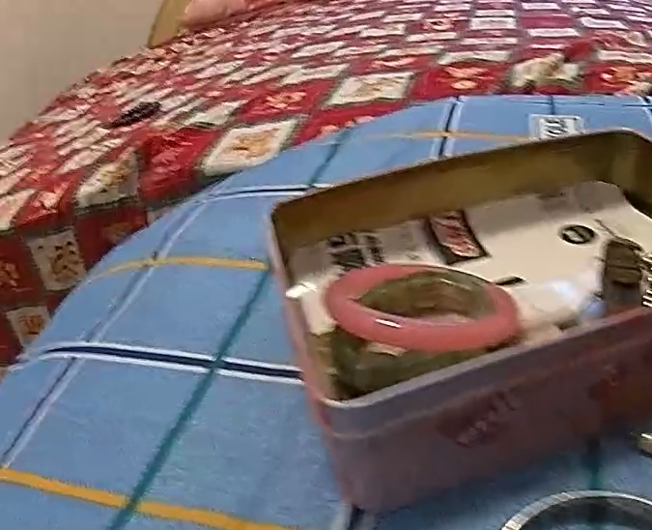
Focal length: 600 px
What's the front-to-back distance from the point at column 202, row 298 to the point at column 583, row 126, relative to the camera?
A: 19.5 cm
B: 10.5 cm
B

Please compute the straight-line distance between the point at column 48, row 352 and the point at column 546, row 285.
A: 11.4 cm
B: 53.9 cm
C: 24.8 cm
C

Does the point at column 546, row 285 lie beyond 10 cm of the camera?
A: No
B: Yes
B

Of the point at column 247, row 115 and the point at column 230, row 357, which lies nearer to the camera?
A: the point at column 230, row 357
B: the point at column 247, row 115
A

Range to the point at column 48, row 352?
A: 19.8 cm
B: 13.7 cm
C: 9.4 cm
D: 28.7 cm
D

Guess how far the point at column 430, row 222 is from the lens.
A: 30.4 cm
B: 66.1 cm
A

